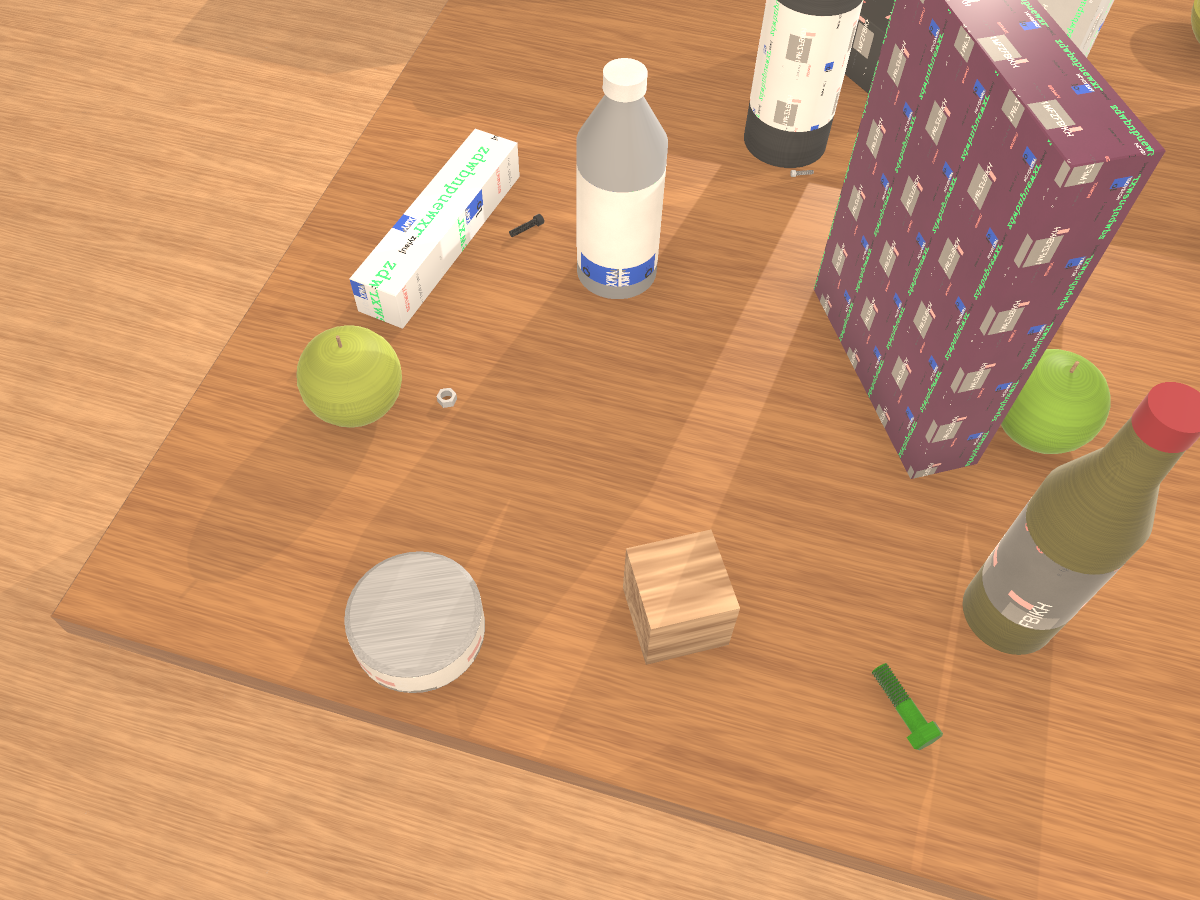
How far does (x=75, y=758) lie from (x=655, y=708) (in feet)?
3.520

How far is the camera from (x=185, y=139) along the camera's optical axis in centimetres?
205.9

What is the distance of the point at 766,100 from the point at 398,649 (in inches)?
21.95

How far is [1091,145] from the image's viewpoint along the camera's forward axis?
49.8cm

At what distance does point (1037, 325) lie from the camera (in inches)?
23.63

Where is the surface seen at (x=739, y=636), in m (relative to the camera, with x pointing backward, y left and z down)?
(-0.658, -0.091, 0.121)

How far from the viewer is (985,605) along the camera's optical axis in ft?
2.093

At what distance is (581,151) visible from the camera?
0.718 metres

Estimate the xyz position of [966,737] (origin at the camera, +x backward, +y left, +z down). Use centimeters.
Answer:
(-62.3, -22.6, 17.7)

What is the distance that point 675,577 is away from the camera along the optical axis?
61.9cm

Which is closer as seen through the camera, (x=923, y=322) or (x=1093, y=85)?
(x=1093, y=85)

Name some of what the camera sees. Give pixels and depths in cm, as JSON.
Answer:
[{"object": "nut", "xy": [446, 393], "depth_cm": 75.9}]

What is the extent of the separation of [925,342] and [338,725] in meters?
1.032

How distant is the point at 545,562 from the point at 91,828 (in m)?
0.977

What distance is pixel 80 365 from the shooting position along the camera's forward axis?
5.684 feet

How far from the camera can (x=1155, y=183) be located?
90.6cm

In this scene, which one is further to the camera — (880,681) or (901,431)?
(901,431)
